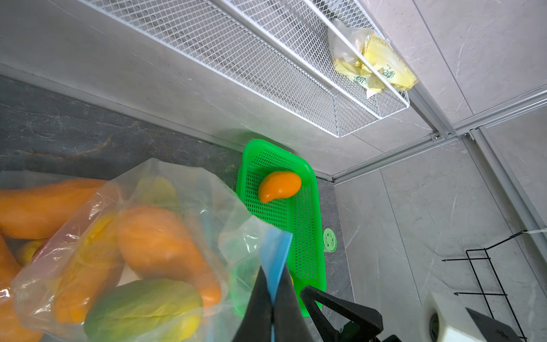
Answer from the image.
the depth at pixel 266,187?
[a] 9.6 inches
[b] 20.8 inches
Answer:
b
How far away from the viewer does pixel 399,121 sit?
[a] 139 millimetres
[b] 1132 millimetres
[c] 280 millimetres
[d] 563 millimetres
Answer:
d
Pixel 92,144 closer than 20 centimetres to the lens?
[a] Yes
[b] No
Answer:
b
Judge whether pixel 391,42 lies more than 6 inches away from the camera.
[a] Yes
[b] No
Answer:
a
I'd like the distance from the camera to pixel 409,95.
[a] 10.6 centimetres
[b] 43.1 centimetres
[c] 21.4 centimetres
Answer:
b
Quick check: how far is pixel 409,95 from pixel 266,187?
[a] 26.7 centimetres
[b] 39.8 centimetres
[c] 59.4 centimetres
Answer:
b
